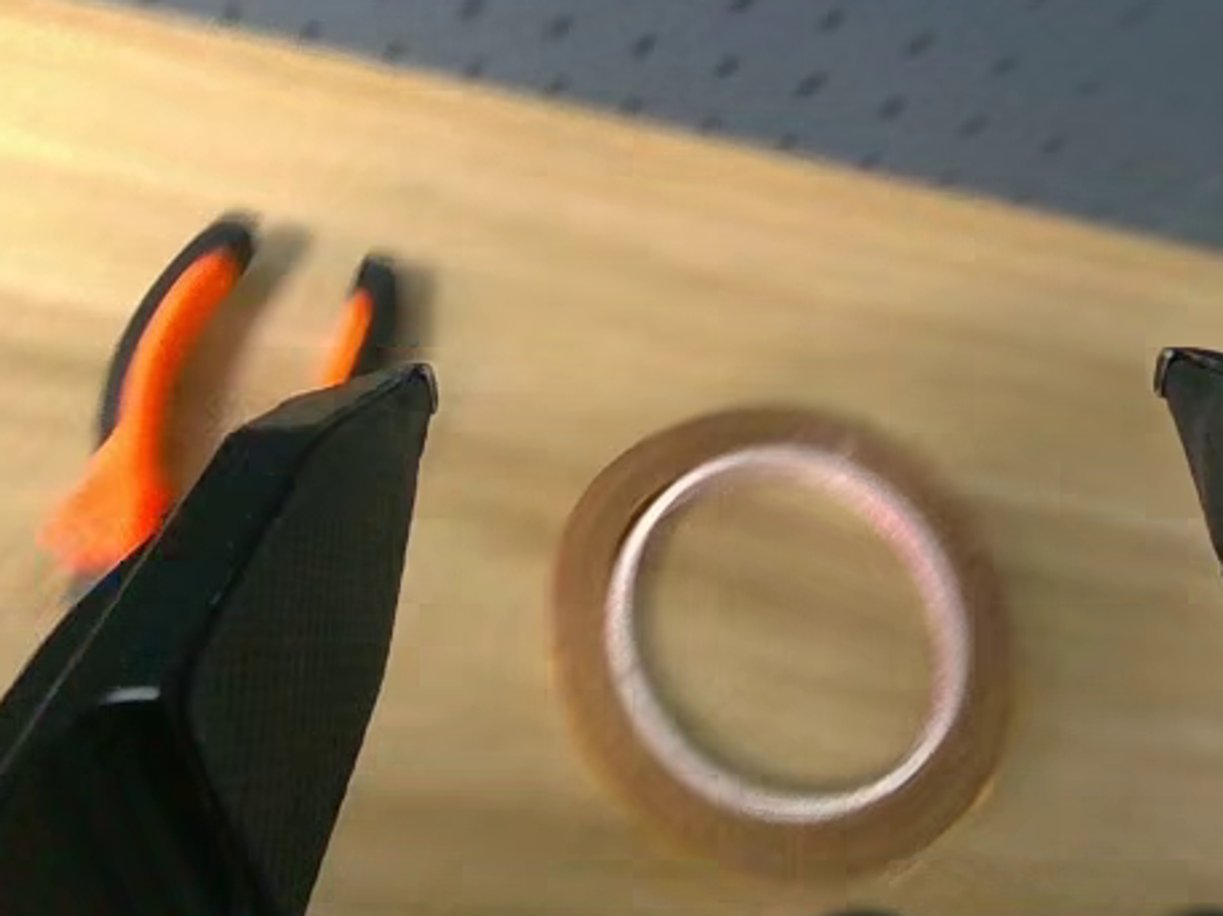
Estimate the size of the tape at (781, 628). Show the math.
Physical size ~ 10.9 cm
Edges: (781, 409), (781, 874)
Size in pixels = 874 - 409 = 465 px
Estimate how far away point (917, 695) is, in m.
0.245
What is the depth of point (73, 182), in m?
0.275
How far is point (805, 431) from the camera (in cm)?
27.7
